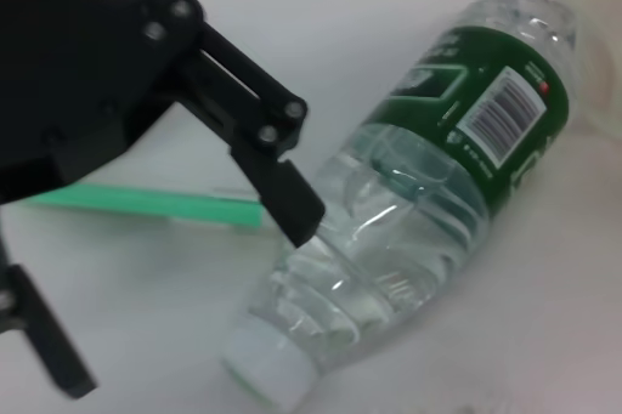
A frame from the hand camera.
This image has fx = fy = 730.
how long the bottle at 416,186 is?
~174 mm.
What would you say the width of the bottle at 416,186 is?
~57 mm.
